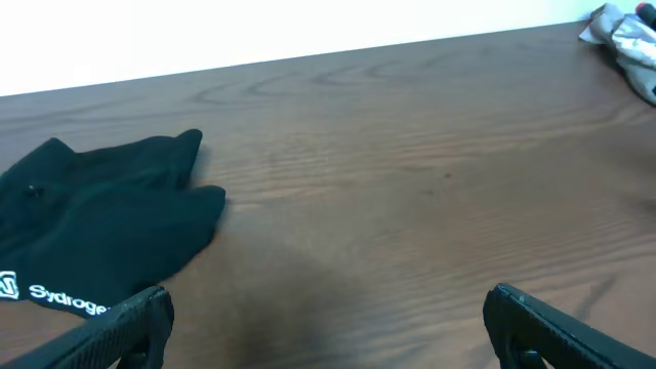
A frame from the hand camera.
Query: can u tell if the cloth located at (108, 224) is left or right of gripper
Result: Left
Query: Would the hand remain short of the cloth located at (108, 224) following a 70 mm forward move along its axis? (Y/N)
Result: Y
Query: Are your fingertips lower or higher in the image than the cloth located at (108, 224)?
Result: Lower
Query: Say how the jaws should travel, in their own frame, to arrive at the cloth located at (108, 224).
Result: 179 mm to the left, 74 mm down and 154 mm forward
